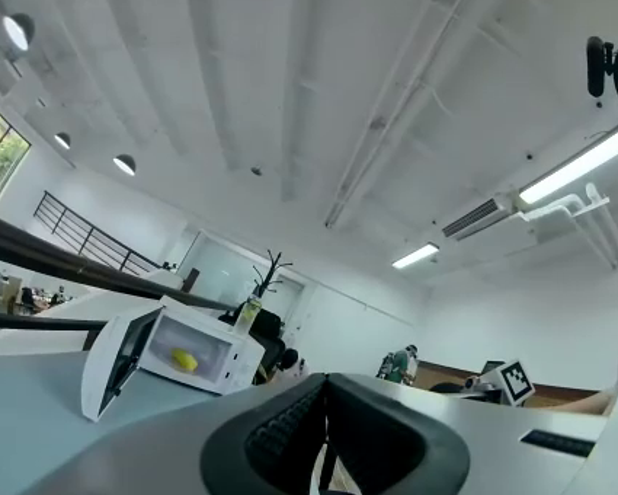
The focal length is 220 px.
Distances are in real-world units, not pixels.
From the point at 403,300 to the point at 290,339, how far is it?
9.092 ft

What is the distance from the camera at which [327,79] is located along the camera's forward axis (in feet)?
7.47

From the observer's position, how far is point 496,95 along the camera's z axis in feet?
4.67

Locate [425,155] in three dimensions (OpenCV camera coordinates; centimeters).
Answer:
(142.2, -117.5, 244.7)

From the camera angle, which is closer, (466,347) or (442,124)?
(442,124)

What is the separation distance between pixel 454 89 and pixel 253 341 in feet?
8.57

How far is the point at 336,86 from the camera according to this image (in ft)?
7.59

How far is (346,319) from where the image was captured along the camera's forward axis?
4621 mm

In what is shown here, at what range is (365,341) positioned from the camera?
4504 mm

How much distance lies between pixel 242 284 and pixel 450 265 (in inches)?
183.50

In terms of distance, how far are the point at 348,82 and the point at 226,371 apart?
2.88m

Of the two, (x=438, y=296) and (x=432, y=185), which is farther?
(x=438, y=296)

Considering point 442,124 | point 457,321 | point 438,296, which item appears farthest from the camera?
point 438,296

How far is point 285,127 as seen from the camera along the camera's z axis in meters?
3.10

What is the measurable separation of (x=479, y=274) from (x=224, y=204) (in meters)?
5.57

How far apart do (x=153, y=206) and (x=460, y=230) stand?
19.860 ft

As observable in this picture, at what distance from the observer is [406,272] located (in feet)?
16.21

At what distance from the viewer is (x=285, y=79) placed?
2.33 meters

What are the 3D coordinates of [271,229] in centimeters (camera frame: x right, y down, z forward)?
(-86.2, -42.0, 499.5)

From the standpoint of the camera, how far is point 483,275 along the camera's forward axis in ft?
11.12

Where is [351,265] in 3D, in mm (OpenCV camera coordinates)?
(961, 409, 4928)

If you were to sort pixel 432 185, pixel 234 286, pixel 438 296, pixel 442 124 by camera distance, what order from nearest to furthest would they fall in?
1. pixel 442 124
2. pixel 432 185
3. pixel 438 296
4. pixel 234 286
